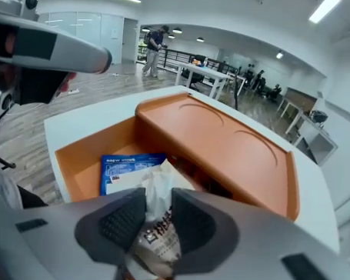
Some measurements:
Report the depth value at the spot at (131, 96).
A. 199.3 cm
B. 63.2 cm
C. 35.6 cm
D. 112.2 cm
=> C
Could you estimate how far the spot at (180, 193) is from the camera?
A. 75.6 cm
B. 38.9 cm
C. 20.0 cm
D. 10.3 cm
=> D
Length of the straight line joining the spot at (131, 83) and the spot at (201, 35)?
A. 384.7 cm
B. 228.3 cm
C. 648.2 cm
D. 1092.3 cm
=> A
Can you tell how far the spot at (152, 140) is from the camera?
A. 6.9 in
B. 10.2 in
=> A
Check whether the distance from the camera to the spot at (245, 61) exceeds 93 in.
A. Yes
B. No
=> A
